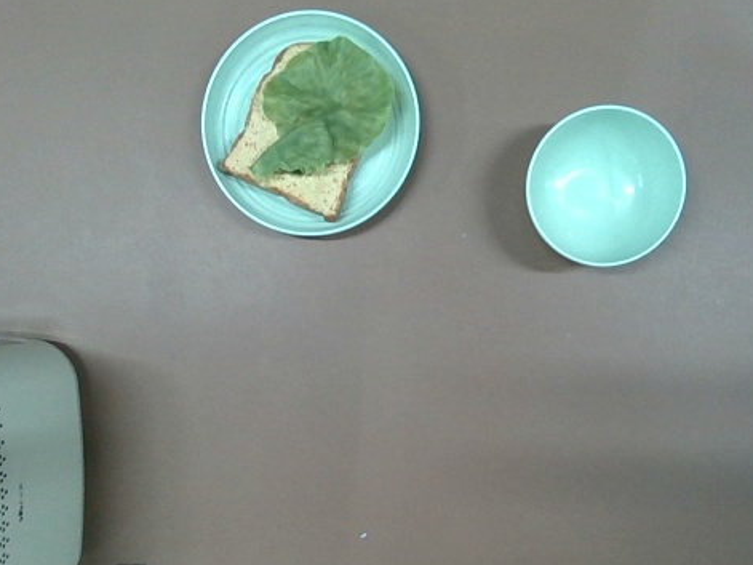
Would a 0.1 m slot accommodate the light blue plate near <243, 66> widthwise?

no

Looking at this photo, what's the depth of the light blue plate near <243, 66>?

It's about 0.565 m away.

